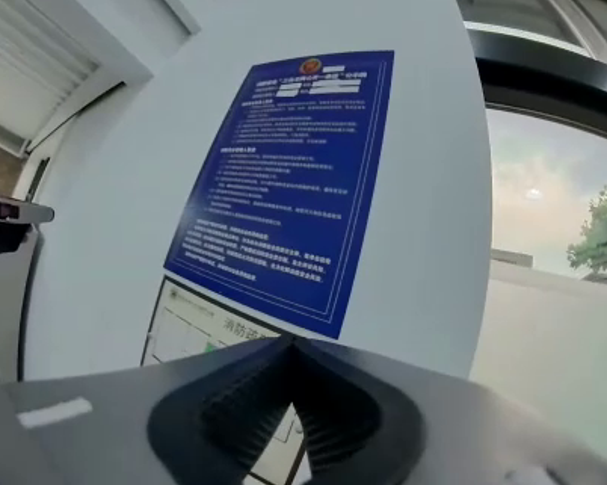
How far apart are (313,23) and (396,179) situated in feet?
1.52

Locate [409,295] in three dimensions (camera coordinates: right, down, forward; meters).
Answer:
(0.112, 0.057, 0.227)

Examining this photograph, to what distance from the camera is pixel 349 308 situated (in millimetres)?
244

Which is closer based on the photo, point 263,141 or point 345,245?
point 345,245

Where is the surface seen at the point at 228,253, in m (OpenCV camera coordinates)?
(-0.104, 0.015, 0.311)

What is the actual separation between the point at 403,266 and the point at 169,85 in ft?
2.75

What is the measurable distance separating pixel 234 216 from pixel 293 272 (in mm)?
125

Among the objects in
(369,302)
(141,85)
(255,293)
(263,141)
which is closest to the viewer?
(369,302)

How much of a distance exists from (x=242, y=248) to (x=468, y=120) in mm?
357

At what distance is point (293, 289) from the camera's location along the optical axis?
26.8 centimetres

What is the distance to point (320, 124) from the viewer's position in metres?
0.31

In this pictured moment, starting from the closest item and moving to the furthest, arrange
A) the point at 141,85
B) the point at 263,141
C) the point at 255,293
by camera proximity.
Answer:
the point at 255,293 → the point at 263,141 → the point at 141,85

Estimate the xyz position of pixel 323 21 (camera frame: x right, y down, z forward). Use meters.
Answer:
(0.048, -0.502, 0.389)

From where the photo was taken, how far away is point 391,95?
0.29 meters

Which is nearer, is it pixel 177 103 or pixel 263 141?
pixel 263 141

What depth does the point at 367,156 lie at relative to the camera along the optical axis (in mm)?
276

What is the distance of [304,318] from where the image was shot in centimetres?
25.6

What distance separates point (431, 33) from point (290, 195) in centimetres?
41.0

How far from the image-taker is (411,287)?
229 millimetres

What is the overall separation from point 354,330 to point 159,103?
0.79 metres

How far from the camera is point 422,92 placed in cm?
27.3

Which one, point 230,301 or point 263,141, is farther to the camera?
point 263,141

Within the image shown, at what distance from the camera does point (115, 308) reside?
1.265ft
